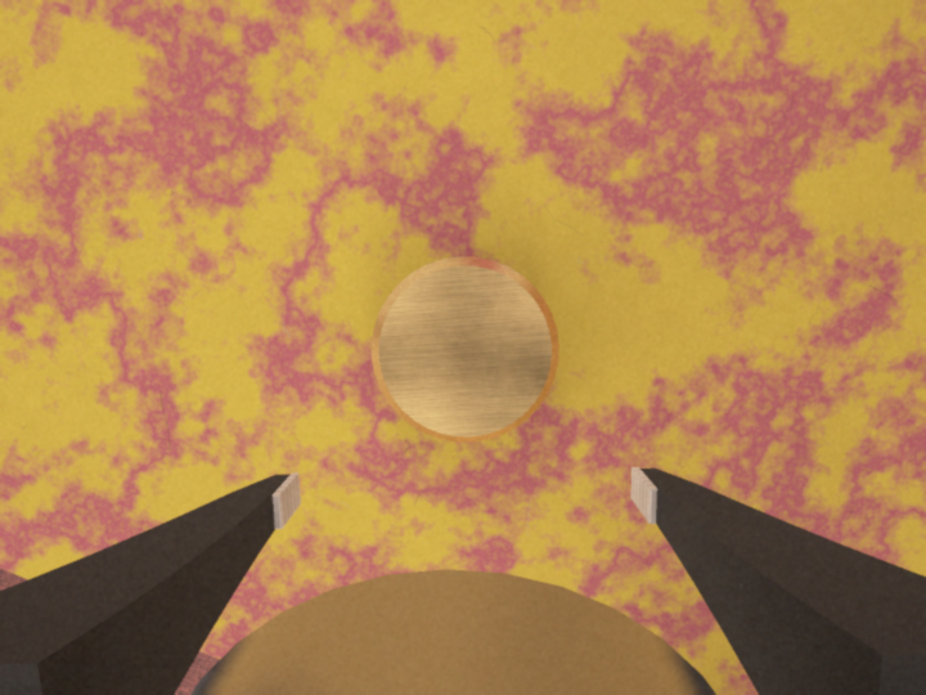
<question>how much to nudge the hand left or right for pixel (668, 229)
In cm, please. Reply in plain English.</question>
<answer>The lateral shift required before the jaws line up with pixel (668, 229) is 10.0cm right.</answer>
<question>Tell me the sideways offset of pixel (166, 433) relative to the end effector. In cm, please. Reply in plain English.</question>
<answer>The side offset from the fingertips to pixel (166, 433) works out to 15.9cm left.</answer>
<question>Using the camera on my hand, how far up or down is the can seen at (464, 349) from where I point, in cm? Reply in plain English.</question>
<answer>In the gripper's frame, the can seen at (464, 349) sits relative to its pointing line, up or down, at 3.1cm up.</answer>
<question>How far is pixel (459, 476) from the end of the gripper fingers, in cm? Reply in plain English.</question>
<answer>Distance from the fingertips to pixel (459, 476): 11.8cm.</answer>
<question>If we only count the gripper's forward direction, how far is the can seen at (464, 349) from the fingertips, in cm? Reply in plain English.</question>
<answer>Along the gripper's pointing direction, the can seen at (464, 349) lies ahead of the fingertips by 7.5cm.</answer>
